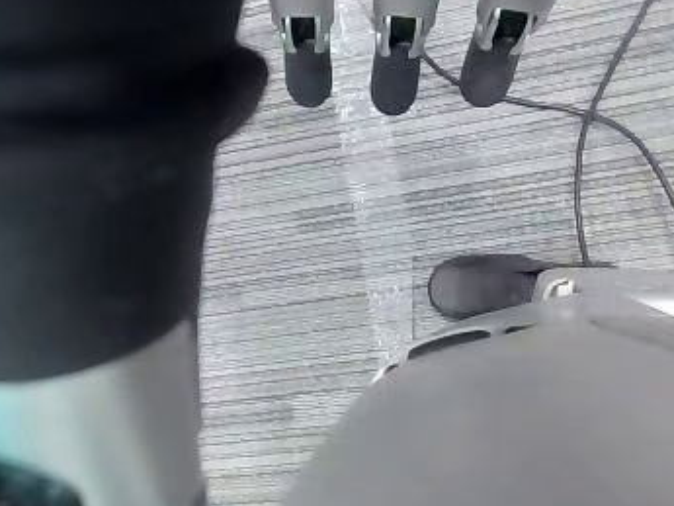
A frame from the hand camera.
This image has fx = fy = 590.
**Guess how far the spot at (346, 454) is from the lens.
a) 19.8 cm
b) 12.0 cm**
b

**Which of these two is further from the camera: the spot at (643, 122), the spot at (536, 6)?
a) the spot at (643, 122)
b) the spot at (536, 6)**
a

**Looking at this photo, what's the depth of the spot at (344, 167)?
a) 139.6 cm
b) 67.1 cm**
b

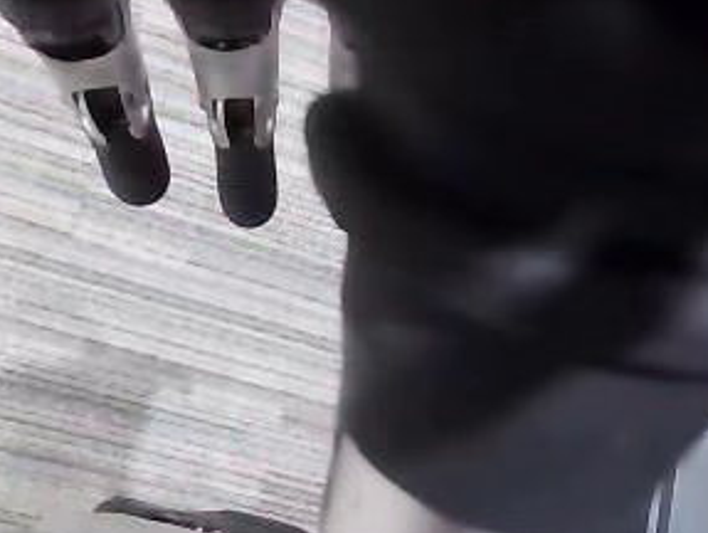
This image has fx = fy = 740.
**Guess how far the spot at (405, 396) is from the lens.
a) 13.5 cm
b) 29.1 cm
c) 6.3 cm**
c

**Which of these two is further from the camera: the spot at (440, 455), the spot at (57, 479)?
a) the spot at (57, 479)
b) the spot at (440, 455)**
a

**Looking at this photo, what's the depth of the spot at (53, 433)?
a) 71.2 cm
b) 50.1 cm**
b

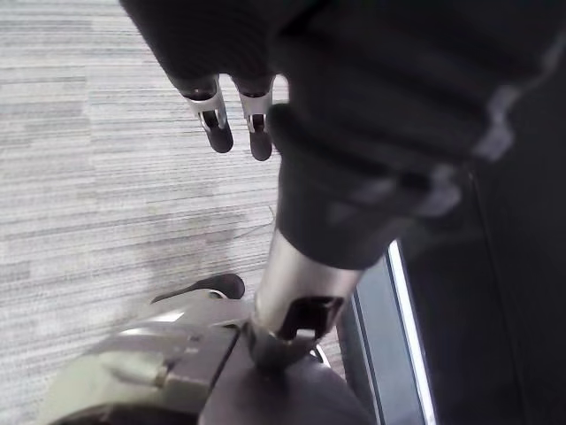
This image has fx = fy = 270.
**Guess how far the spot at (64, 236) is from the lens.
a) 85.7 cm
b) 26.3 cm
c) 47.4 cm**
c

**Which of these two is further from the camera: the spot at (305, 305), the spot at (170, 65)?
a) the spot at (170, 65)
b) the spot at (305, 305)**
a

**Looking at this photo, what's the depth of the spot at (47, 273)?
a) 89.4 cm
b) 23.9 cm
c) 46.2 cm**
c

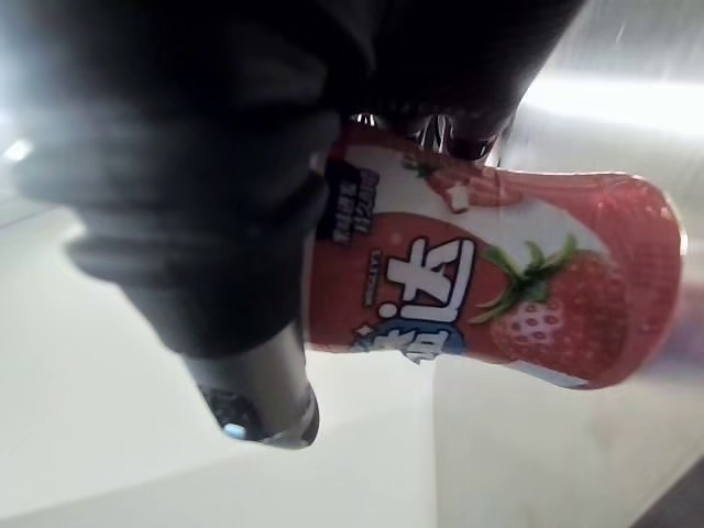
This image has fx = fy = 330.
**Guess how far the spot at (664, 262) is from the lens.
a) 8.2 cm
b) 60.8 cm
c) 31.2 cm
d) 16.0 cm**
a

**Which of these two is further from the camera: the spot at (651, 492), the spot at (495, 314)?
a) the spot at (495, 314)
b) the spot at (651, 492)**
b

**Looking at this photo, what's the depth of the spot at (108, 157)?
a) 4.8 cm
b) 2.1 cm
c) 1.4 cm
d) 3.2 cm**
a

